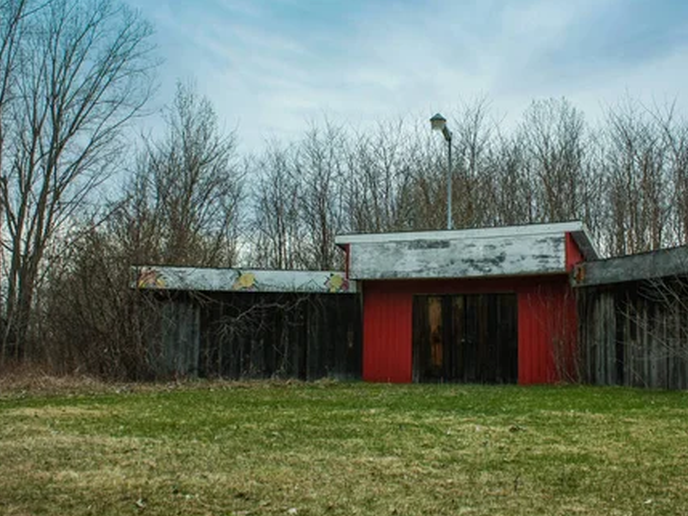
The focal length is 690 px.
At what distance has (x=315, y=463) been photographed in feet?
16.2

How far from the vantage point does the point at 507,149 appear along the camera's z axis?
22.7m

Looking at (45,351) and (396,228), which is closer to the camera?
(45,351)

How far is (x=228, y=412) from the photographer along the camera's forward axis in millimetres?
8163

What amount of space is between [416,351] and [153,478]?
31.9 ft

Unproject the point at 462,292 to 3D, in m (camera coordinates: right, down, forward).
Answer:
(2.36, 0.68, 13.64)

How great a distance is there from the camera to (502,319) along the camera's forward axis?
13344 millimetres

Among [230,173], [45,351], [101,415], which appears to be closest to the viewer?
[101,415]

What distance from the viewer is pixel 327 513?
145 inches

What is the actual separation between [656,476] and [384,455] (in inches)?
75.5

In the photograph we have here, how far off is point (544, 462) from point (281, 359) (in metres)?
9.76

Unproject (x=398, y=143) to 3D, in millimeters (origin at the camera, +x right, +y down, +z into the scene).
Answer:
(1923, -4008, 24349)

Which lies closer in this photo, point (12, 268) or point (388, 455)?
point (388, 455)

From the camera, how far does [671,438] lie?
5658mm

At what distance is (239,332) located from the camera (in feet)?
46.5

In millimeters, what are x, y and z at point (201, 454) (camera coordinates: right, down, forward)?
(-1089, 1507, 5365)

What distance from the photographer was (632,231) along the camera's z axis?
1989 centimetres

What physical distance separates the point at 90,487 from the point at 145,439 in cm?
184

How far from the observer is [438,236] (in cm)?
1306

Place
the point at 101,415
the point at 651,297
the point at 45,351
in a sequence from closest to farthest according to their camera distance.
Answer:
the point at 101,415 < the point at 651,297 < the point at 45,351

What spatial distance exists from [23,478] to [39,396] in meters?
6.53

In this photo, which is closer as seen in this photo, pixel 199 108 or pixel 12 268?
pixel 12 268

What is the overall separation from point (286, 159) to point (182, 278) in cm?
1256
